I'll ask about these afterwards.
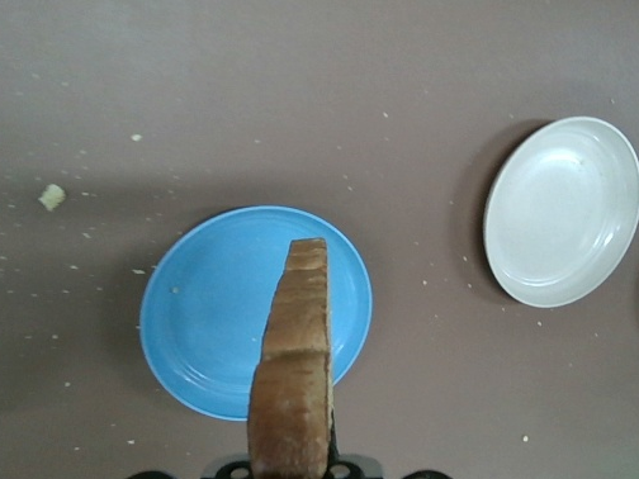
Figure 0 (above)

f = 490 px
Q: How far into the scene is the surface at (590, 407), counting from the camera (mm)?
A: 611 millimeters
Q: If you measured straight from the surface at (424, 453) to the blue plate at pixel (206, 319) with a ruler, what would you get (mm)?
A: 302 millimeters
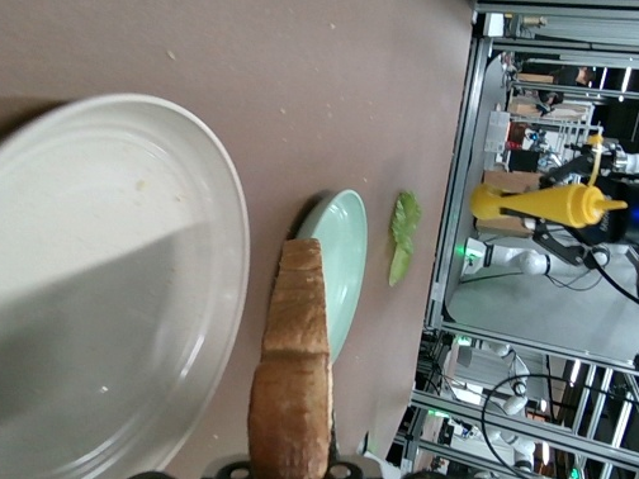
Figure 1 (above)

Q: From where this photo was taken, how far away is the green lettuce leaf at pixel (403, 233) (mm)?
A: 855 millimeters
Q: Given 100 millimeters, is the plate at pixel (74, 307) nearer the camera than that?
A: no
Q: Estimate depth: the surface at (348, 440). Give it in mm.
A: 821 millimeters
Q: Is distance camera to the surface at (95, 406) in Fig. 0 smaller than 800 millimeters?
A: yes
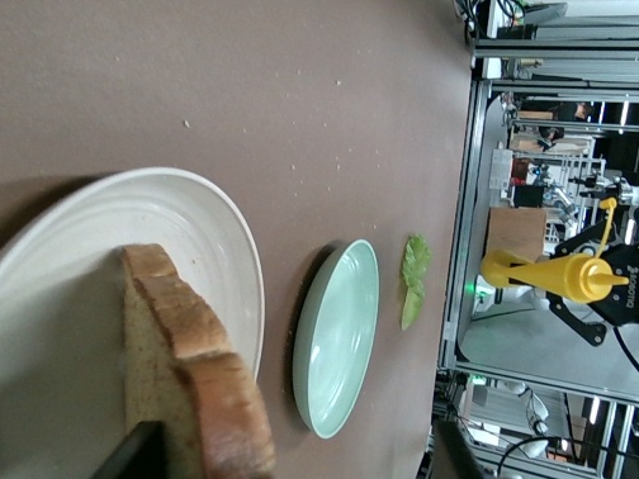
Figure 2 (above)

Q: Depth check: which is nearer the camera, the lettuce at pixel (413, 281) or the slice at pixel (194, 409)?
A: the slice
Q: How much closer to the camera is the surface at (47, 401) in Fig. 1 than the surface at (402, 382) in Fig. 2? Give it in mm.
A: 756 millimeters
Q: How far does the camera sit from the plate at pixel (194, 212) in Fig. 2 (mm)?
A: 253 millimeters
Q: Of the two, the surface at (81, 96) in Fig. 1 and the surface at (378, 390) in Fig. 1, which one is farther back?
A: the surface at (378, 390) in Fig. 1
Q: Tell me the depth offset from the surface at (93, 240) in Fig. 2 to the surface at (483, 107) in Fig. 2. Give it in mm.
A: 1689 millimeters
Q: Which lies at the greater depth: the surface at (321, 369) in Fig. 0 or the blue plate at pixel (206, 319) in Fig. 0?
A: the blue plate at pixel (206, 319) in Fig. 0
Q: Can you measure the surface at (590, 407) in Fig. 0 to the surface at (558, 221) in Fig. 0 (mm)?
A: 273 millimeters
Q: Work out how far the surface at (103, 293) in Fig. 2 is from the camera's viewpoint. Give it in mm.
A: 212 millimeters
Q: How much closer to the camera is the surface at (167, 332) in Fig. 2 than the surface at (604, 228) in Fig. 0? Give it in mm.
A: 379 millimeters
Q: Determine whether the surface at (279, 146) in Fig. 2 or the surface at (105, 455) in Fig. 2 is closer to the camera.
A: the surface at (105, 455) in Fig. 2
